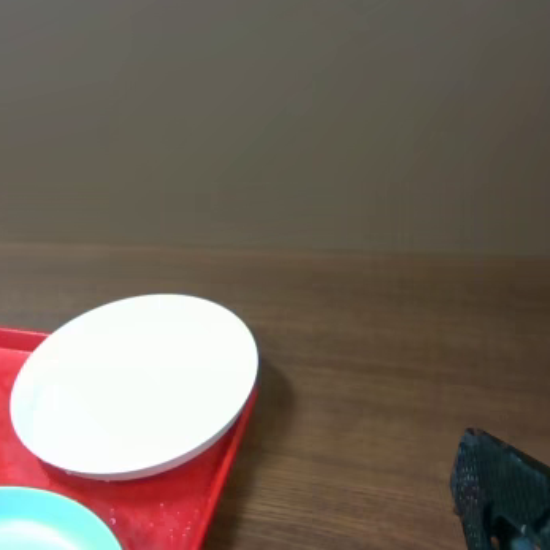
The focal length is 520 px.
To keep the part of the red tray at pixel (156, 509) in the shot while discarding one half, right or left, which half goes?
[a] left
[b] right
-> b
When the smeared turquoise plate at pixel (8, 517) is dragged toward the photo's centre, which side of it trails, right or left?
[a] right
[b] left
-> b
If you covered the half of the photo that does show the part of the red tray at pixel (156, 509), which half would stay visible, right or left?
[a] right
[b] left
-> a
